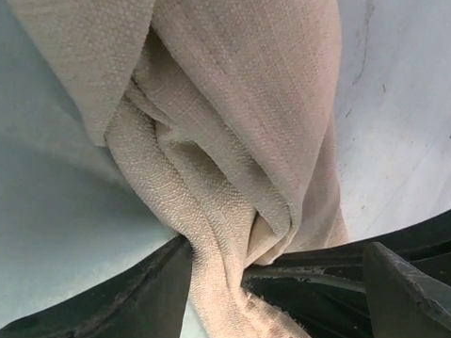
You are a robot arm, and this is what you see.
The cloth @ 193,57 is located 0.075 m from the end effector's fingertips.
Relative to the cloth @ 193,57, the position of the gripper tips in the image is lower.
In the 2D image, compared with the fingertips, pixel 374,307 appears lower.
